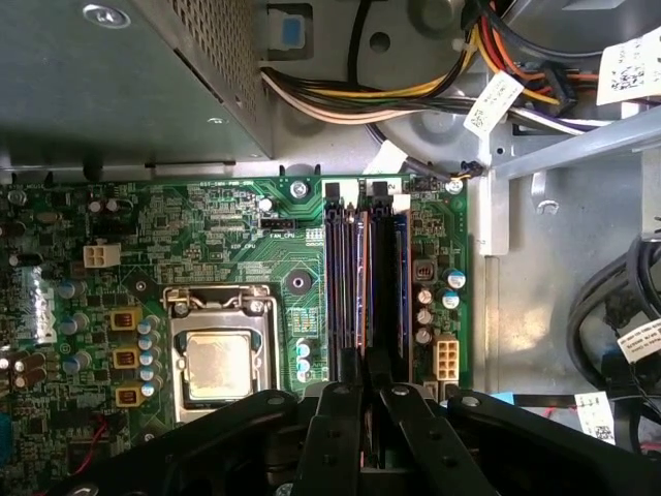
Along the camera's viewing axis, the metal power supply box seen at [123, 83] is 89 mm out.
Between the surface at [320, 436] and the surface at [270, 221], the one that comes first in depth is the surface at [320, 436].
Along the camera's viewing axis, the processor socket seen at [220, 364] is 191 mm out.
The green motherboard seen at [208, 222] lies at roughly 191 mm from the camera.
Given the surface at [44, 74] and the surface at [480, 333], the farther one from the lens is the surface at [480, 333].
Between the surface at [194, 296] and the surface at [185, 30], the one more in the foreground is the surface at [185, 30].
